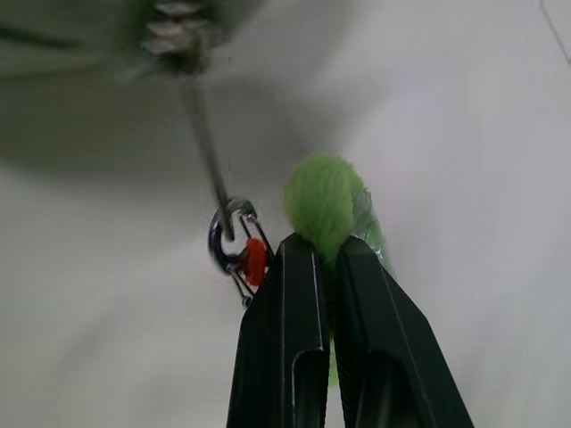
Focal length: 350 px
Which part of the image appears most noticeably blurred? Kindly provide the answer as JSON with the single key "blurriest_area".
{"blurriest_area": "upper left"}
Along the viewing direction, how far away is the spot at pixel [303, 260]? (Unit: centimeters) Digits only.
7.5
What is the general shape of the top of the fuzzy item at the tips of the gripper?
Its top is rounded.
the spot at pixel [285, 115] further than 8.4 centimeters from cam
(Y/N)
Y
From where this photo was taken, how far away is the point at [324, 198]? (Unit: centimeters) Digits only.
8.5
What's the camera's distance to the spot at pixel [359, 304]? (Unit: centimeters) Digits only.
6.6
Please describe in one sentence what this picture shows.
A dark gripper reaches towards a fuzzy green object in front of a pale surface, with a small metal and orange-red item beside it and a blurred, thin rod-like object at the upper left.
